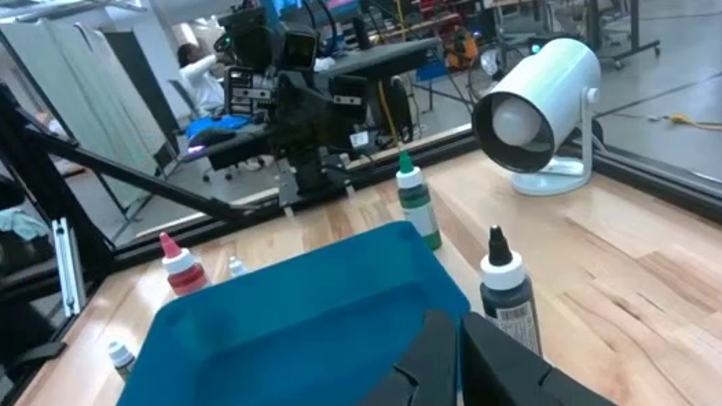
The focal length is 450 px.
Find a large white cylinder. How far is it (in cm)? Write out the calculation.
Pixel: (546, 81)
Edges: (489, 156), (593, 52)
Span in pixels = √((593 - 489)² + (156 - 52)²) = 147 px
Real span ≈ 18.2 cm
Depth = focal length × real span / span in pixels = 450 × 18.2 / 147 = 55.7 cm
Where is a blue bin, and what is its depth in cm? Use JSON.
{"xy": [271, 348], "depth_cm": 43.4}
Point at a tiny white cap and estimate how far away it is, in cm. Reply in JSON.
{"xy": [118, 353], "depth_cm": 42.8}
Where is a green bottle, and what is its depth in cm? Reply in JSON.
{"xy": [416, 200], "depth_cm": 49.2}
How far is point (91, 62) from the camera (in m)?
3.738
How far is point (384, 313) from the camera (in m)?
0.440
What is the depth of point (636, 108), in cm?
324.3
